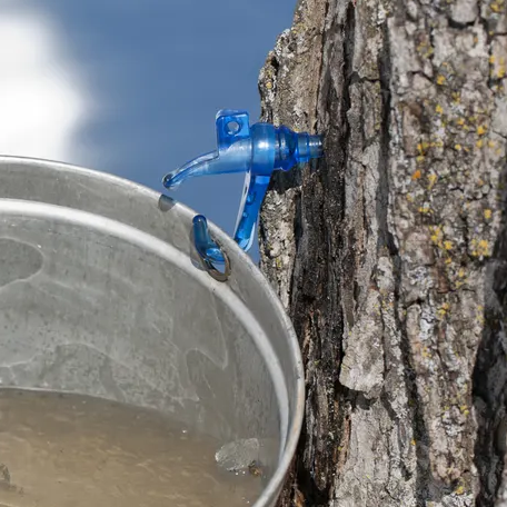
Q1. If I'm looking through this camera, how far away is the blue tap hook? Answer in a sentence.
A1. As far as I can tell, the blue tap hook is 74.9cm from the camera.

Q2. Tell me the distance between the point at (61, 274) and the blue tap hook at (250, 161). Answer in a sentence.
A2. The real-world distance between the point at (61, 274) and the blue tap hook at (250, 161) is approximately 11.2cm.

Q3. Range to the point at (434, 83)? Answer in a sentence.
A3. The range from the camera to the point at (434, 83) is 66.1cm.

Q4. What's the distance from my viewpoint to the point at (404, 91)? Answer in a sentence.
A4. From the viewpoint of this photo, the point at (404, 91) is 67.0cm away.

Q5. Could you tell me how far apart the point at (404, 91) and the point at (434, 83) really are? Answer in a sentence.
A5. The Euclidean distance from the point at (404, 91) to the point at (434, 83) measures 1.3cm.

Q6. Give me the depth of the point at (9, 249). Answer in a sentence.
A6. As far as I can tell, the point at (9, 249) is 81.7cm from the camera.

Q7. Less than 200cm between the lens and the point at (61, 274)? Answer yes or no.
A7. yes

